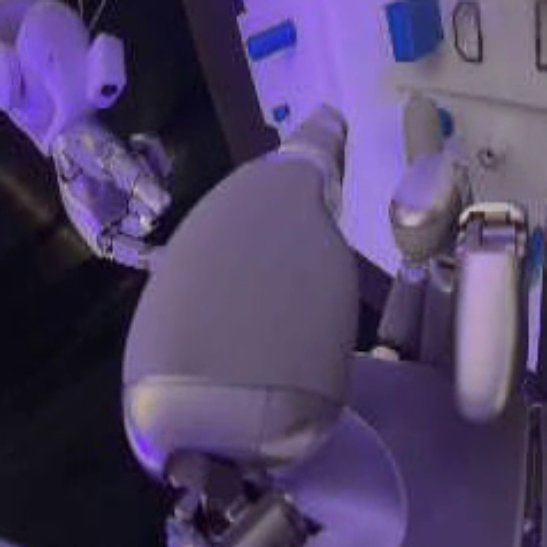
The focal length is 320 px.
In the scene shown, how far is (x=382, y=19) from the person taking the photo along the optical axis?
0.433 ft

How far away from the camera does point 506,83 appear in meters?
0.09

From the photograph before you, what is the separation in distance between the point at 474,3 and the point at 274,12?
18.2cm

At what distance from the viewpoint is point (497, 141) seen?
0.11m

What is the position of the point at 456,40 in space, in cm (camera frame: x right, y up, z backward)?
(7.6, 7.9, -10.0)

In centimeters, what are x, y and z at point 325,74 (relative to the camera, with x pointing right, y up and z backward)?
(3.3, 11.4, -20.2)

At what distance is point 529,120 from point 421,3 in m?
0.06

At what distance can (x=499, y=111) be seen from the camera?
0.10 metres

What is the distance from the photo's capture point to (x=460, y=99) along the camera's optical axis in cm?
12.1

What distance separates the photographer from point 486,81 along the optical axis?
9.8 cm

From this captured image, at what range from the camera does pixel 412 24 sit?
98mm

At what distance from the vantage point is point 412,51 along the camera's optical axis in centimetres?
10.2

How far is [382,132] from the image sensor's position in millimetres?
184

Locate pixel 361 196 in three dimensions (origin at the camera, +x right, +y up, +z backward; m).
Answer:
(0.073, 0.051, -0.251)
